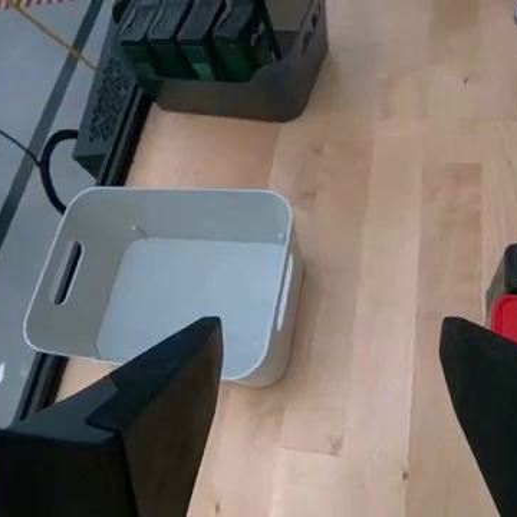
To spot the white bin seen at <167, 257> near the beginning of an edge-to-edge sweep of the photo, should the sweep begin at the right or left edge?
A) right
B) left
B

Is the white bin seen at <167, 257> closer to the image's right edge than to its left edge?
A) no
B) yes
A

